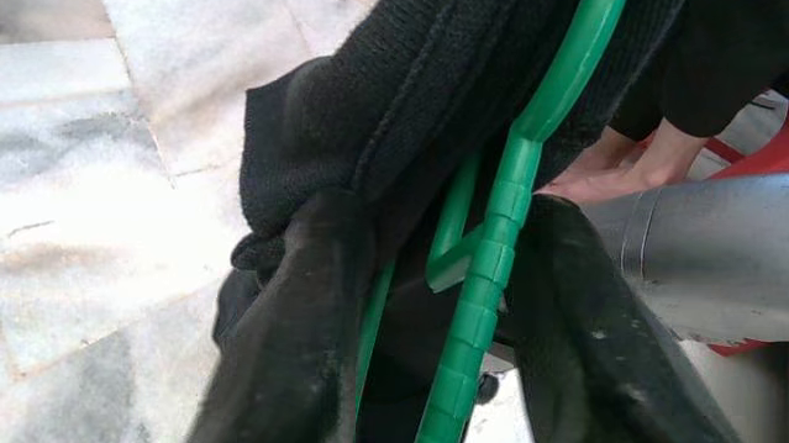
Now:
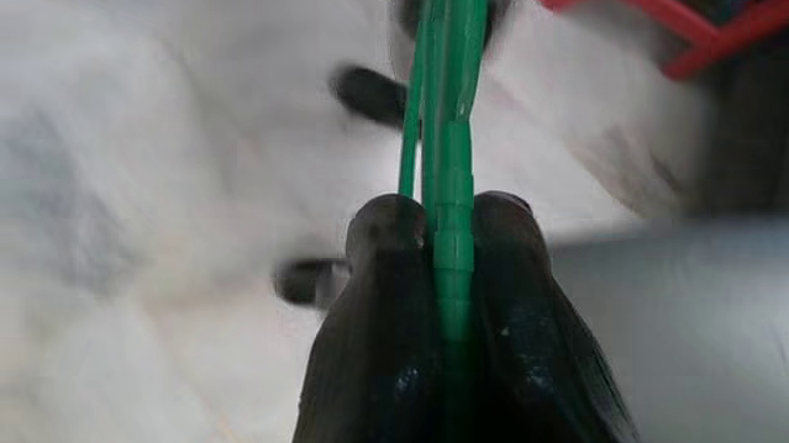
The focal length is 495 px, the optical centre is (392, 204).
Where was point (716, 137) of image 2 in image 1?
[779, 425]
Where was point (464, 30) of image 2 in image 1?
moved
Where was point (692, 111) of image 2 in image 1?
[746, 392]
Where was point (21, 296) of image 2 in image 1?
out of view
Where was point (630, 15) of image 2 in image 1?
hidden
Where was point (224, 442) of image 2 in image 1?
out of view
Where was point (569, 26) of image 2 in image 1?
hidden
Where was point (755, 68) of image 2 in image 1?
out of view
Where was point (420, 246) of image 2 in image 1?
on the gripper
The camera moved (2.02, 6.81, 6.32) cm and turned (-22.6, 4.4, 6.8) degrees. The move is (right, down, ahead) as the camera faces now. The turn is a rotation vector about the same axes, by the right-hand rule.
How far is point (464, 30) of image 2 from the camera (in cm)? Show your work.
In image 1: it moved, so can't triangulate
Estimated depth ≈ 8.5 cm
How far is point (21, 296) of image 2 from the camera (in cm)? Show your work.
In image 1: out of view, so can't triangulate
Estimated depth ≈ 59.4 cm
